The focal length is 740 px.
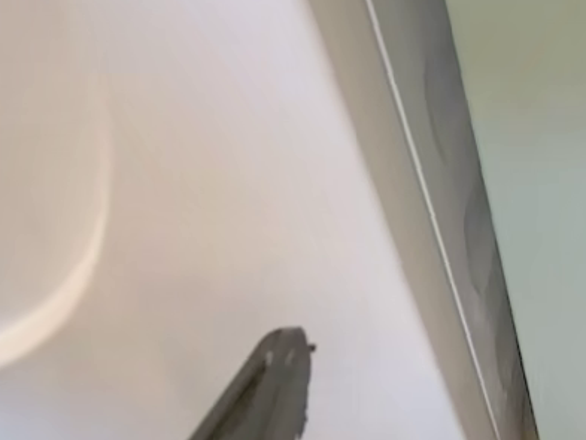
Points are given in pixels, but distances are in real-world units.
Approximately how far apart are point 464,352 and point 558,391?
4.7cm

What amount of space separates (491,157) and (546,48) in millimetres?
45

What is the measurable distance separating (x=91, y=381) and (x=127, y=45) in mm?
210

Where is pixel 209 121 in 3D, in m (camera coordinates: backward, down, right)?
(-0.256, -0.033, -0.026)

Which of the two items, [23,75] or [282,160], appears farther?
[23,75]

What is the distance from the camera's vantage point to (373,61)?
9.25 inches

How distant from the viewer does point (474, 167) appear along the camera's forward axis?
0.863 feet

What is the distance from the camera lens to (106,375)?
1.277ft

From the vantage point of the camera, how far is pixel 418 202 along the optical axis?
0.274m

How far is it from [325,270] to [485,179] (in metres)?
0.077

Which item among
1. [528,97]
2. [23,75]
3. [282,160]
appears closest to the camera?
[528,97]

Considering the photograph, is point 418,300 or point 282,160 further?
point 418,300

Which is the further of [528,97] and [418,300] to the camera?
[418,300]

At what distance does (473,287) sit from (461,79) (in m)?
0.105

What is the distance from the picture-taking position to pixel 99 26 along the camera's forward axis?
24.4 cm

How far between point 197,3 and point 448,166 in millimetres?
101

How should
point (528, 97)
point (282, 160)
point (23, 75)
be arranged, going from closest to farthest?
1. point (528, 97)
2. point (282, 160)
3. point (23, 75)

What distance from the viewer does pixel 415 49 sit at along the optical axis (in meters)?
0.232

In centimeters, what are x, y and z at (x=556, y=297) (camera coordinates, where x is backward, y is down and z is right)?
(-28.0, 3.2, 10.6)

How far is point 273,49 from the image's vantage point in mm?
230

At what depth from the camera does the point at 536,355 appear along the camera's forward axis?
0.307 m

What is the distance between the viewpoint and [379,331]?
313mm

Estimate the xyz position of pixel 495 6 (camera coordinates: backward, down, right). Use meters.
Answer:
(-0.206, -0.062, 0.059)
